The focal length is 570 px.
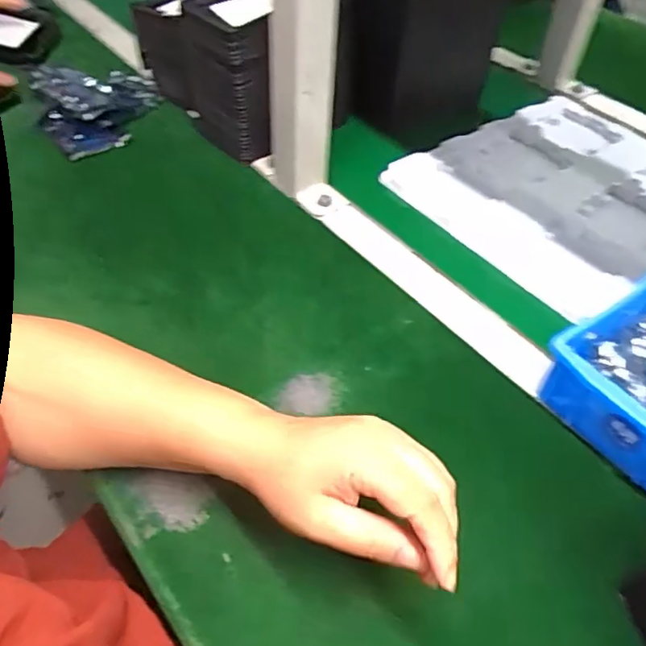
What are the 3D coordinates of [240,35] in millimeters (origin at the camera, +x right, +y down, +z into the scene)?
(-79, -277, 551)

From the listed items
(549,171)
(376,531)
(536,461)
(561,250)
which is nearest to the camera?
(376,531)

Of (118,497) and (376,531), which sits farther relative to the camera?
(118,497)

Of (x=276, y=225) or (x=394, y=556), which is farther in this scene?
(x=276, y=225)

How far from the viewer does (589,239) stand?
585 millimetres

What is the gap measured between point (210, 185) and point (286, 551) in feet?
1.371

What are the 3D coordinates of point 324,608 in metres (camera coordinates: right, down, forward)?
(0.001, 0.166, 0.333)

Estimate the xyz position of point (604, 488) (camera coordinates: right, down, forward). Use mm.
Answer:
(196, 115, 398)

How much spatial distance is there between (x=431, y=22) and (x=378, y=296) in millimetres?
366

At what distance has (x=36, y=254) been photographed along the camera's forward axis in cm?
52.7

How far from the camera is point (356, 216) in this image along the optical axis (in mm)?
589

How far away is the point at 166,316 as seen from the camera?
48.4 centimetres

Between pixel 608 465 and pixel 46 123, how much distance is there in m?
0.674

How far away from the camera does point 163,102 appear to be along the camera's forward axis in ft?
2.373

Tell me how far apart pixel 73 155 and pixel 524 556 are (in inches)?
23.14

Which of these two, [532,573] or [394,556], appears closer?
[394,556]

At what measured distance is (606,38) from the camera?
0.968 metres

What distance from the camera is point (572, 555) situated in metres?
0.369

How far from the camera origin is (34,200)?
58.4 centimetres

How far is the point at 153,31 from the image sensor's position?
0.685m

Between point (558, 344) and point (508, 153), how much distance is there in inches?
14.41

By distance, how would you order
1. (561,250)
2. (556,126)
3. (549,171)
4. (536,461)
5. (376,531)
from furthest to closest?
(556,126), (549,171), (561,250), (536,461), (376,531)

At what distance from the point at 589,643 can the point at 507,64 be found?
77.5cm
